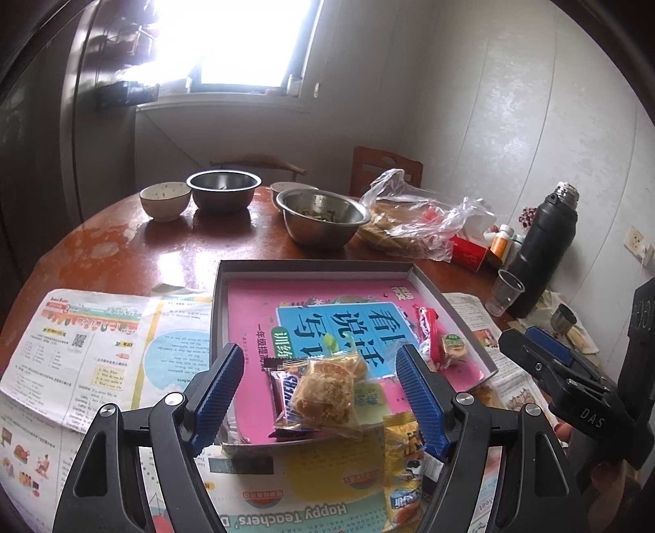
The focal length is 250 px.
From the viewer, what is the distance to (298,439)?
0.526ft

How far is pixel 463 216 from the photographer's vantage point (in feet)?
1.241

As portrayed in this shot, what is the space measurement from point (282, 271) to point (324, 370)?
0.181 metres

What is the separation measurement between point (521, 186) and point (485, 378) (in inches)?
34.72

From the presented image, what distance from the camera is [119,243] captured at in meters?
0.341

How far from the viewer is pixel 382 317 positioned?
0.323 meters

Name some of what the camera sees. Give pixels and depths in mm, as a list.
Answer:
- small ceramic bowl (165, 201): 377 mm
- round reddish-brown table (123, 242): 344 mm

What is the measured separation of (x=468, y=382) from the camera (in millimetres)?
251

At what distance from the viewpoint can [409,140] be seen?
1280mm

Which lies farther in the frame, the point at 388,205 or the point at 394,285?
the point at 388,205

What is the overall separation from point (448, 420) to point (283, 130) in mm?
1374

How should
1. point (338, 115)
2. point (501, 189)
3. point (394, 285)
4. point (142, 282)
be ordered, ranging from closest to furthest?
1. point (142, 282)
2. point (394, 285)
3. point (501, 189)
4. point (338, 115)

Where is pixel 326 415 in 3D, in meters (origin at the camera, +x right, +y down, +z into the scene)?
(0.003, 0.096, 0.163)

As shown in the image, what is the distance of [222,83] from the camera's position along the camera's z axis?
93.6 centimetres

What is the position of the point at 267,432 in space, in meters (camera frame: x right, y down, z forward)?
(-0.044, 0.120, 0.172)

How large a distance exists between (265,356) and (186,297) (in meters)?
0.136

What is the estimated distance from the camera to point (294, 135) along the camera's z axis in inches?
46.05

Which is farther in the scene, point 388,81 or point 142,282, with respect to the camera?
point 388,81
